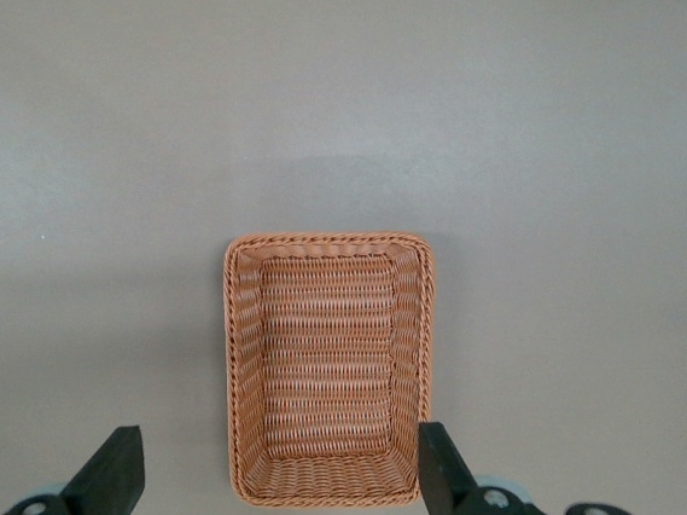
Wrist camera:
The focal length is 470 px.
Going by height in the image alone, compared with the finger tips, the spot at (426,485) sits lower.
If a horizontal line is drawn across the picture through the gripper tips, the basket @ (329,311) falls above it.
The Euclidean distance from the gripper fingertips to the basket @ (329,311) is 43.8 centimetres.
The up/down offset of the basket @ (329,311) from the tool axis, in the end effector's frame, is 5.4 centimetres down.
